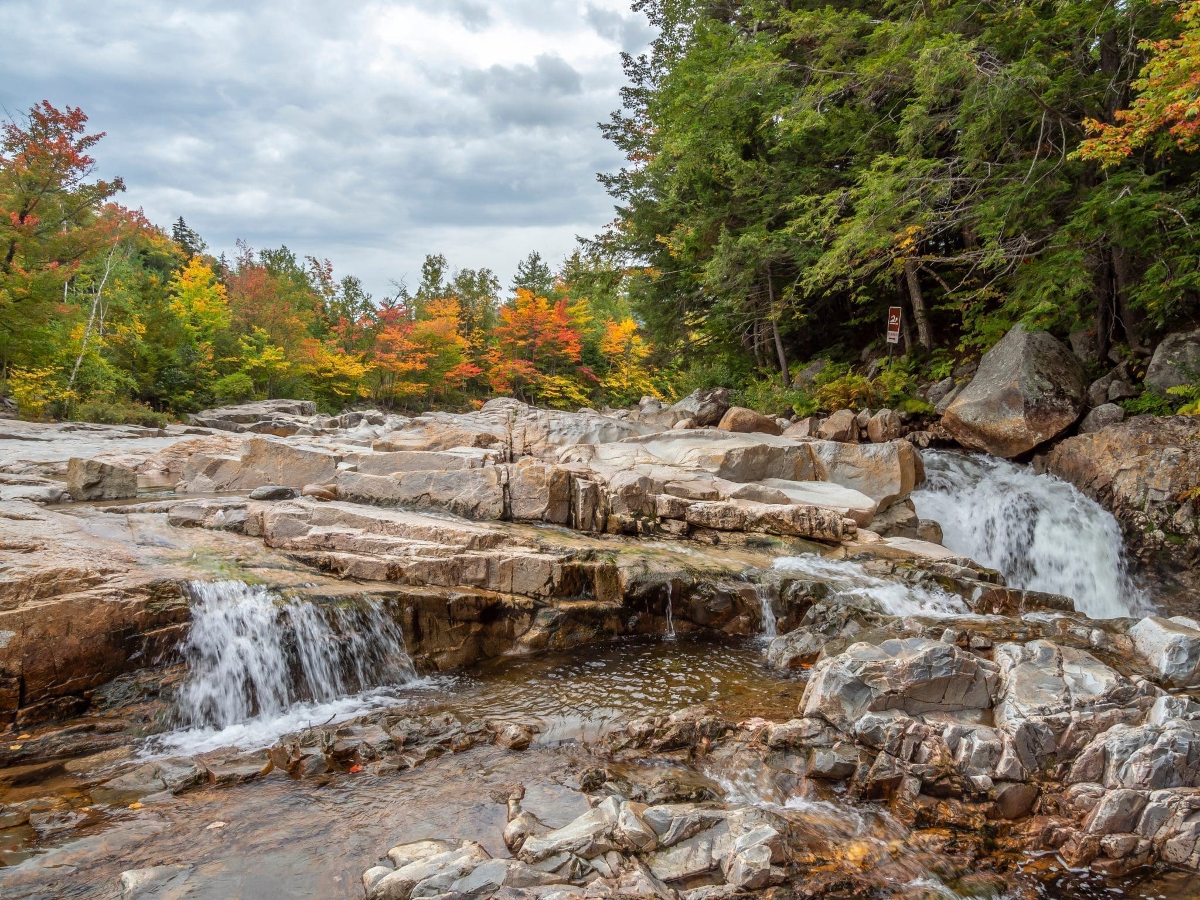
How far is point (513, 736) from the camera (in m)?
5.074
